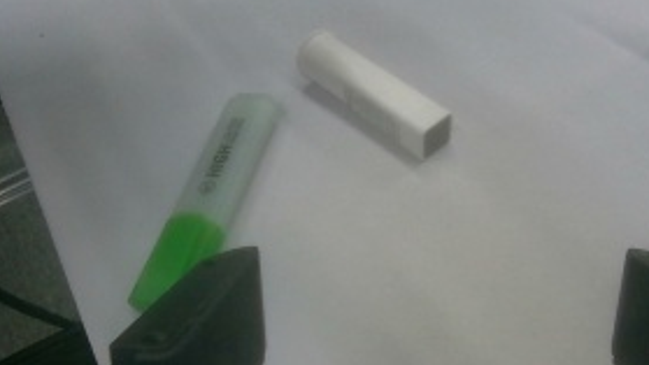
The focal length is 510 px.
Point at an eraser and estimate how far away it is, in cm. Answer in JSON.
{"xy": [380, 98], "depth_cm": 23.2}
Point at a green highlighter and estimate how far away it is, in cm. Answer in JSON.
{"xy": [191, 235], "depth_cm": 20.4}
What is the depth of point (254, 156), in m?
0.237
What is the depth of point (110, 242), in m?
0.220
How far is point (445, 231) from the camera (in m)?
0.211
